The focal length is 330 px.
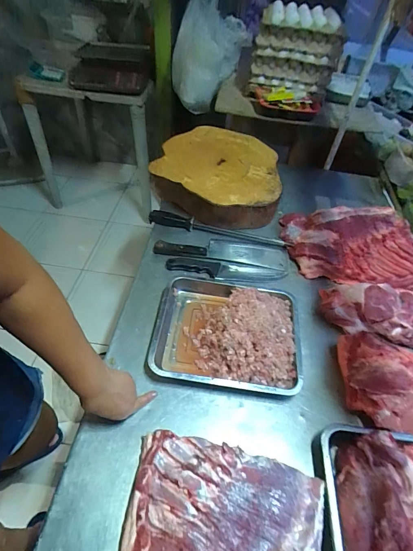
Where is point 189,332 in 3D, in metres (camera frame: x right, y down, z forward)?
(-0.038, 0.126, 0.723)

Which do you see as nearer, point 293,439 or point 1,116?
point 293,439

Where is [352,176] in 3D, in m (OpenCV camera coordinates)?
(0.542, -0.366, 1.214)

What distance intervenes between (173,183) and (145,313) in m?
0.410

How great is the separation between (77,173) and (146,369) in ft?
6.271

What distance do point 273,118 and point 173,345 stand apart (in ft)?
2.978

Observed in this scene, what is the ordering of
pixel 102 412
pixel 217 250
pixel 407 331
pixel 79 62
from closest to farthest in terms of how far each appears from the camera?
pixel 102 412
pixel 407 331
pixel 217 250
pixel 79 62

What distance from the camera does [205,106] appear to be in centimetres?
124.9

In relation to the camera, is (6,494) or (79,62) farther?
(79,62)

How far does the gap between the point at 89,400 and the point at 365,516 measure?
443 millimetres

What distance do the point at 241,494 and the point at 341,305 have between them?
17.51 inches

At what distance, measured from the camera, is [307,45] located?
1132mm

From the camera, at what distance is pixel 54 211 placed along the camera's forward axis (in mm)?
1919

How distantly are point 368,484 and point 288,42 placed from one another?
129.1 centimetres

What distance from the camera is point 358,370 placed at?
25.09 inches

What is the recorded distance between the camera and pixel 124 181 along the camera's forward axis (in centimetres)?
212.9

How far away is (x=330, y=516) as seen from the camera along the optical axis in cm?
49.2

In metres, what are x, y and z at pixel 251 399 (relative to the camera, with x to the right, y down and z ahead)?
(0.088, 0.243, 0.645)

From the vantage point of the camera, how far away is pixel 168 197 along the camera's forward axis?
1003 mm

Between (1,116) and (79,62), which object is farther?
(1,116)

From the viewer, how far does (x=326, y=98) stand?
1.225 m

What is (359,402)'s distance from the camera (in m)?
0.622

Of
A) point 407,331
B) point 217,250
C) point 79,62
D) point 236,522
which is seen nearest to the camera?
point 236,522
